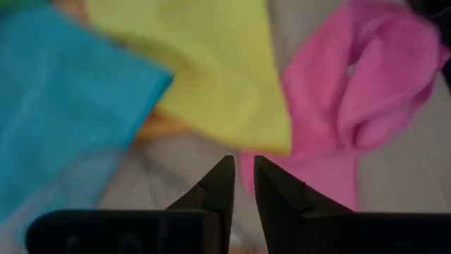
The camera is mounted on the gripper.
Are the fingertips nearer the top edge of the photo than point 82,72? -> No.
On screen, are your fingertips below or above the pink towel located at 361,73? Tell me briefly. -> The fingertips appear below the pink towel located at 361,73 in the photo.
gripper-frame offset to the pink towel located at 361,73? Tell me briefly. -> It's 12 centimetres right, 3 centimetres up and 12 centimetres forward.
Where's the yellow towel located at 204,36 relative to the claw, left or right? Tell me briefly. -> Looks like left.
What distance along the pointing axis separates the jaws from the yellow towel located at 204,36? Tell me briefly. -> It's 12 centimetres.
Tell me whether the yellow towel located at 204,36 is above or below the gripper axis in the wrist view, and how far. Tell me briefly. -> The yellow towel located at 204,36 is 6 centimetres up.
